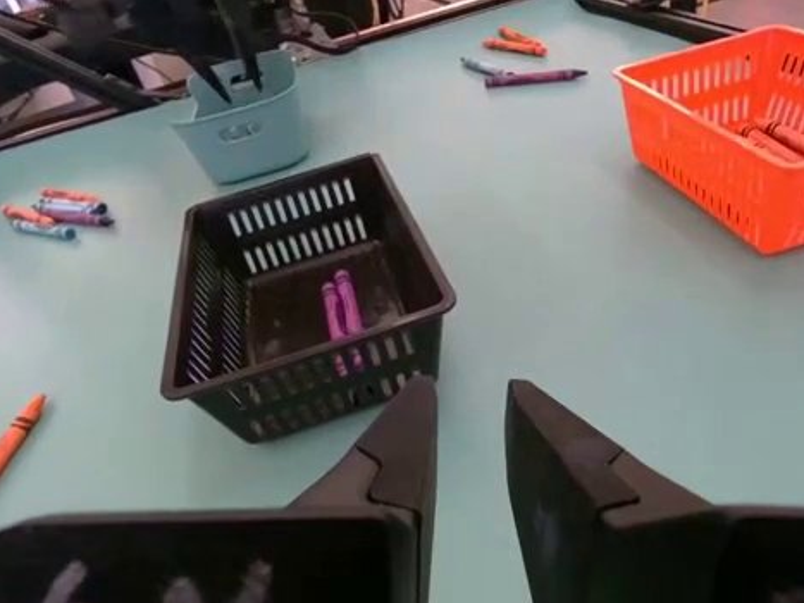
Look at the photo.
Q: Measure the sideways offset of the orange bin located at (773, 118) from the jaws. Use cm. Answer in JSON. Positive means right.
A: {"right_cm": 21.4}
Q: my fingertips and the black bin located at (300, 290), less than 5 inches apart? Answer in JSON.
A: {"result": false}
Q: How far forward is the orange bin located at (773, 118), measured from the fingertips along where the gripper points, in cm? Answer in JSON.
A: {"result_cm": 28.2}
